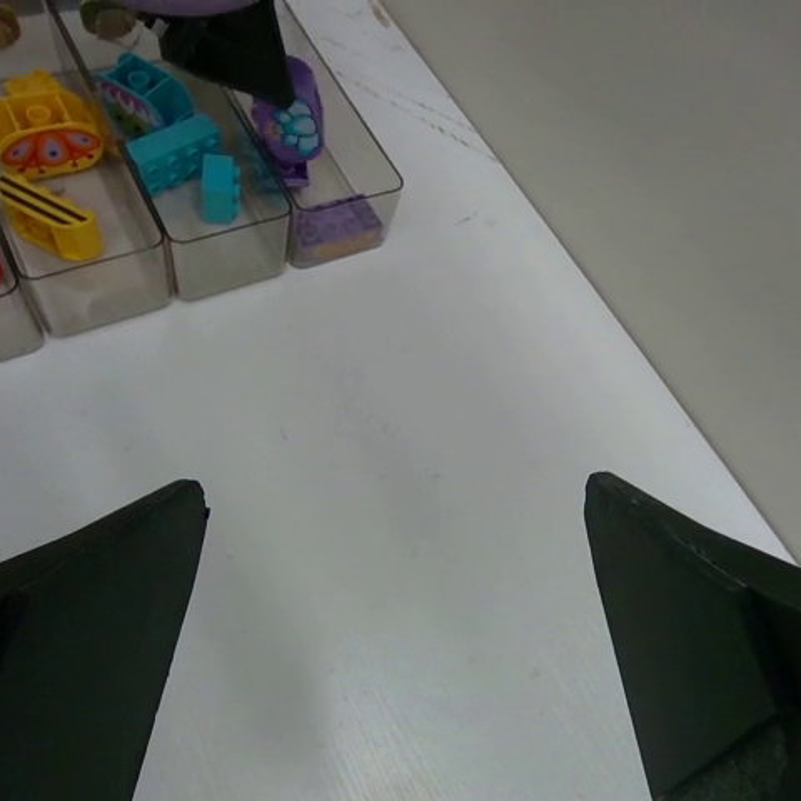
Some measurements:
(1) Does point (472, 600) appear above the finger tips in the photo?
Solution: no
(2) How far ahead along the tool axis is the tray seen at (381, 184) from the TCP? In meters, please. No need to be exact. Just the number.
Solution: 0.33
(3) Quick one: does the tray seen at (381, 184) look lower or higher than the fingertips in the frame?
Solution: higher
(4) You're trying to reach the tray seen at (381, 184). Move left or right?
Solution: left
